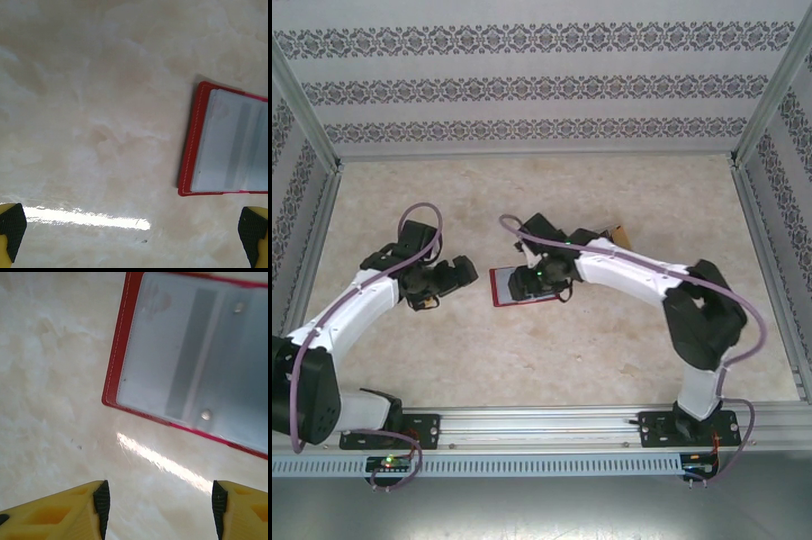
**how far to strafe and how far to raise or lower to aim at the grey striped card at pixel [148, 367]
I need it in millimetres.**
Move 8mm left and 31mm up.

